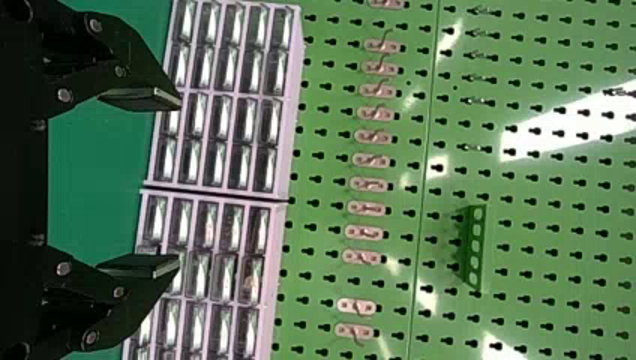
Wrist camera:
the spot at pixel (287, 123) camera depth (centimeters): 54.9
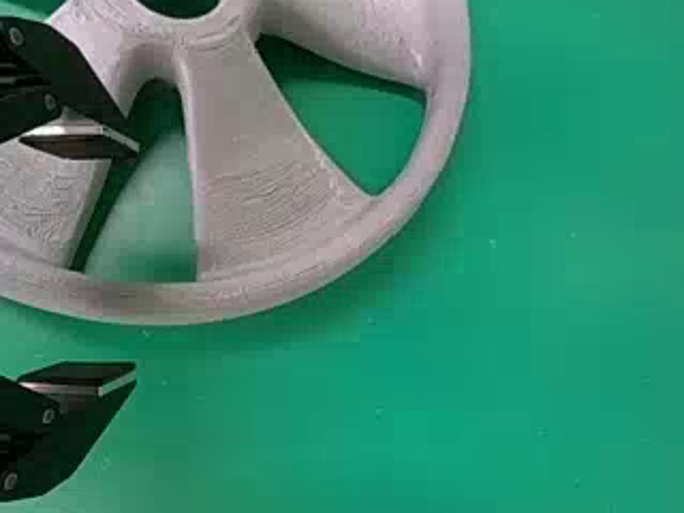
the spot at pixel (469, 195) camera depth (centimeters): 28.7
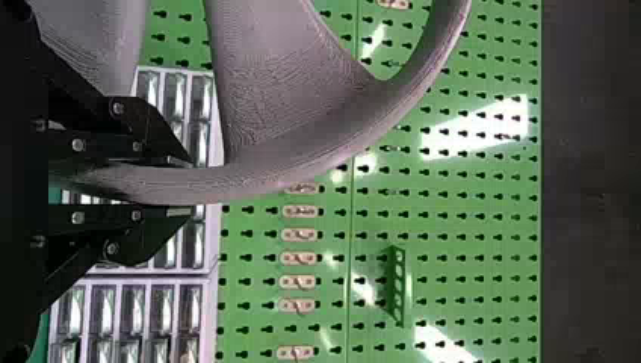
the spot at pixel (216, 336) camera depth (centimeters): 65.5
